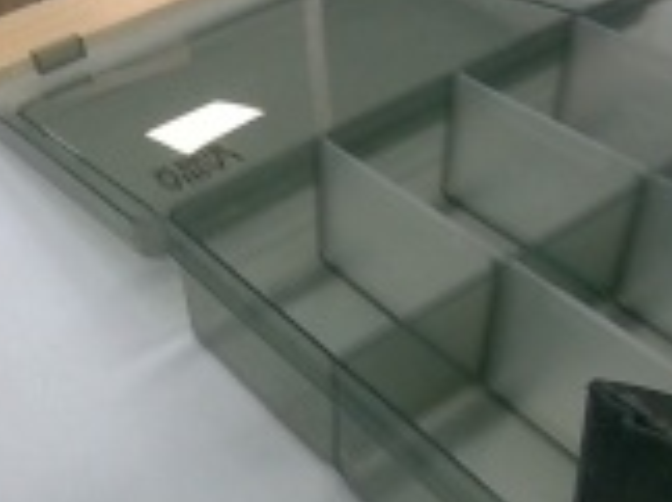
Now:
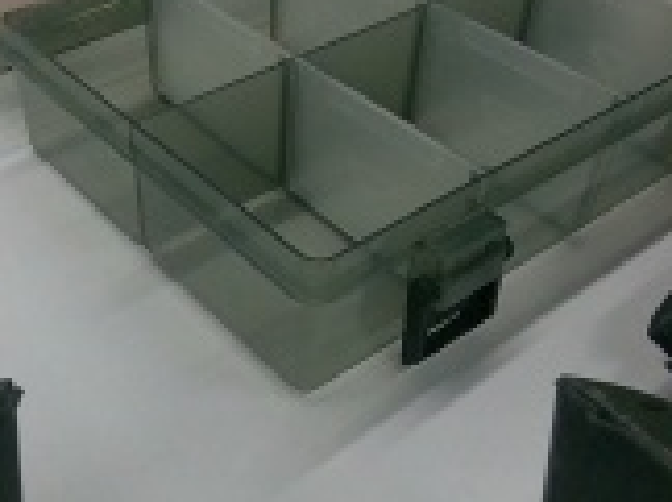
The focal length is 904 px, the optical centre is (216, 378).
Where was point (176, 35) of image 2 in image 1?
[350, 208]
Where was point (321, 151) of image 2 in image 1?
[537, 358]
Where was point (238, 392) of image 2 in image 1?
out of view
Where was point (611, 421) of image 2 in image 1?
on the gripper
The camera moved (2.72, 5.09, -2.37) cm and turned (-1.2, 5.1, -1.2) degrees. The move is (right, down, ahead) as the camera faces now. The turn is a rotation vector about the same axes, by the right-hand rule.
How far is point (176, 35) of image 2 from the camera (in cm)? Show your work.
In image 1: (350, 208)
Lens distortion: small
Corrected for the turn = (350, 208) rotated by (1.2, -5.1, 1.2) degrees = (273, 192)
Shift in y = 192 - 35 = 157 px
Pixels from centre = 192 - 378 = -186 px
Depth = (focal length × move down - pixels from centre × move ahead) / shift = (904 × 5.09 - (-186) × (-2.37)) / 157 = (4601.36 - 440.82) / 157 = 4160.54 / 157 = 26.5 cm
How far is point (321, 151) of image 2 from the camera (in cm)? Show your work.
In image 1: (537, 358)
Lens distortion: small
Corrected for the turn = (537, 358) rotated by (1.2, -5.1, 1.2) degrees = (450, 346)
Shift in y = 346 - 151 = 195 px
Pixels from centre = 346 - 378 = -32 px
Depth = (focal length × move down - pixels from centre × move ahead) / shift = (904 × 5.09 - (-32) × (-2.37)) / 195 = (4601.36 - 75.84) / 195 = 4525.52 / 195 = 23.2 cm
